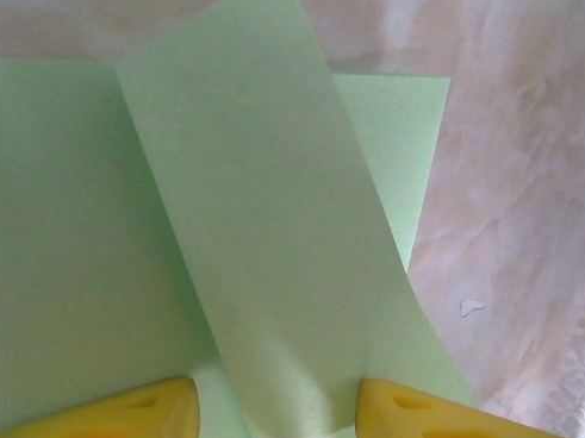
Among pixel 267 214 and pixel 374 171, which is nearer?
pixel 267 214

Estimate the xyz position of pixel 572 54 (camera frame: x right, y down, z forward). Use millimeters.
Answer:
(86, -51, 149)

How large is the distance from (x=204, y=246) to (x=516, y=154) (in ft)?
0.37

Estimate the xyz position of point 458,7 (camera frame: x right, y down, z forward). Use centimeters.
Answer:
(3.7, -4.7, 10.7)

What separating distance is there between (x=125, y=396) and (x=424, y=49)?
93mm

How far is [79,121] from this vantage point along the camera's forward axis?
63mm

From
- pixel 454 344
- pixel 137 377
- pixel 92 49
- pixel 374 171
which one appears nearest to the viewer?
pixel 92 49

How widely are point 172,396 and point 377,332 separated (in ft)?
0.13

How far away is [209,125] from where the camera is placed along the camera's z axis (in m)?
0.07

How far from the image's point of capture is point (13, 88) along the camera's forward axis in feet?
0.19

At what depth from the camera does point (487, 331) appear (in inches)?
6.91

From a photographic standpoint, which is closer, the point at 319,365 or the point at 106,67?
the point at 106,67

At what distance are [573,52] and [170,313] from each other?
145mm

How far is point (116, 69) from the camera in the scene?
0.209ft

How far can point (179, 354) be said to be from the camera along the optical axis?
0.281ft

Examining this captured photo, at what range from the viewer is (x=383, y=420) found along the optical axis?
0.07m

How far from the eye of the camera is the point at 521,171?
0.15 m
